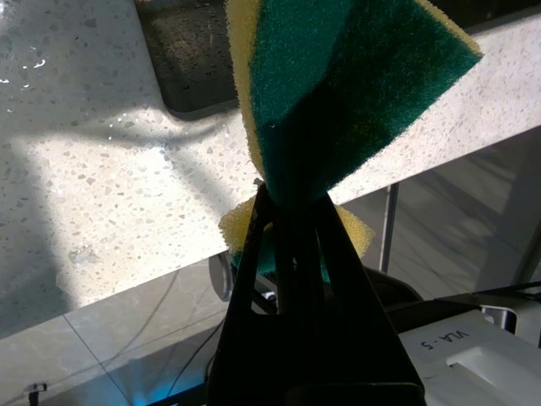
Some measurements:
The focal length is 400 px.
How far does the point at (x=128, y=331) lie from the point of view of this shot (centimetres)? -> 140.1
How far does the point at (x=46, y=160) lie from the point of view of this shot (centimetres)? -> 19.0
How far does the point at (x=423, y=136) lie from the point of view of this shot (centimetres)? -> 30.3
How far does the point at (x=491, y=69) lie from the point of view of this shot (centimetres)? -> 30.1
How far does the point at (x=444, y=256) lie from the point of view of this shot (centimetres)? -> 84.3
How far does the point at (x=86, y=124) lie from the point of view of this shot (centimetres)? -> 18.9
